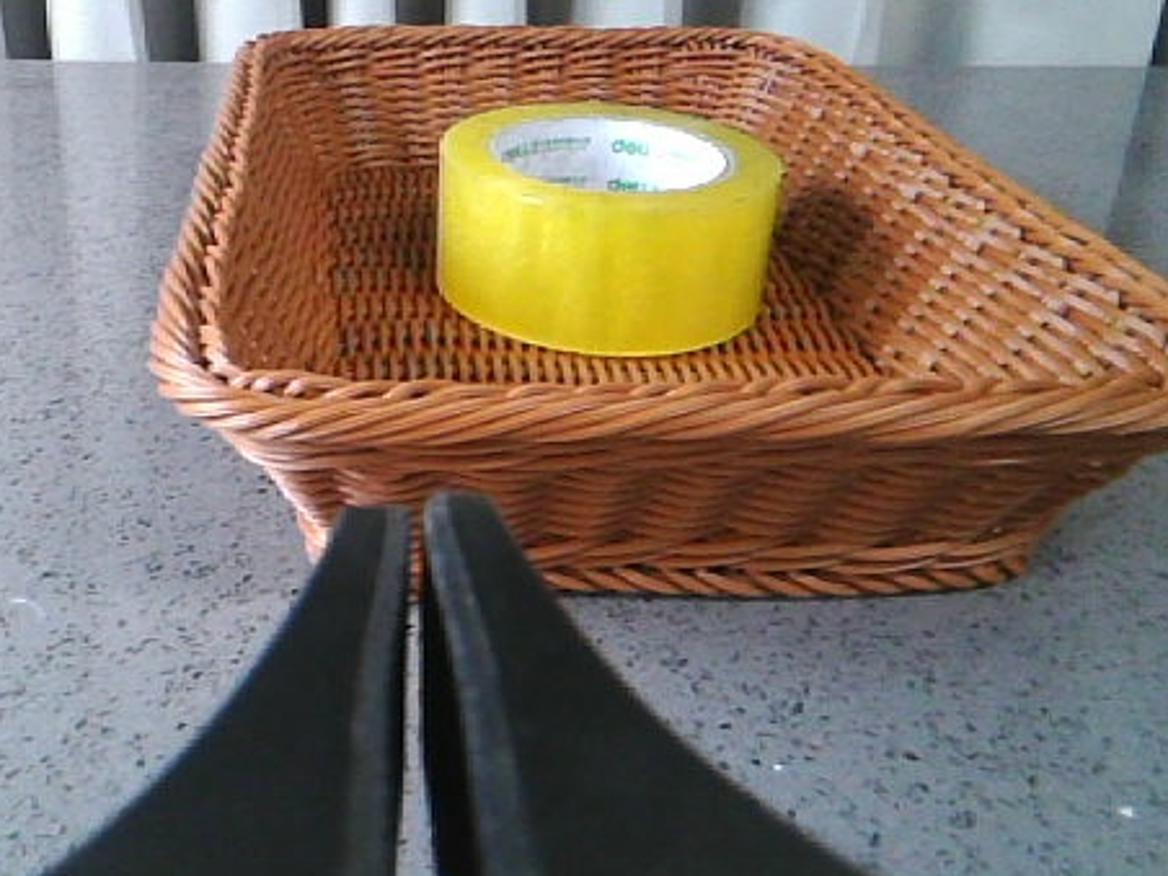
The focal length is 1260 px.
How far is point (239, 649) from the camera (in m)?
0.285
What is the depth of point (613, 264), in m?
0.379
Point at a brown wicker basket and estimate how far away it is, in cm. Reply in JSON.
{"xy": [959, 360], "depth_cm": 36.1}
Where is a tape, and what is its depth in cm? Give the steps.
Pixel: (603, 228)
Opposite edges: (440, 215), (770, 242)
Apparent size = √((770 - 440)² + (242 - 215)²) = 331 px
Real size ≈ 10.6 cm
Distance from the camera = focal length · real size / apparent size = 1260 · 10.6 / 331 = 40.4 cm
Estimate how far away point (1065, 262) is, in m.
0.339
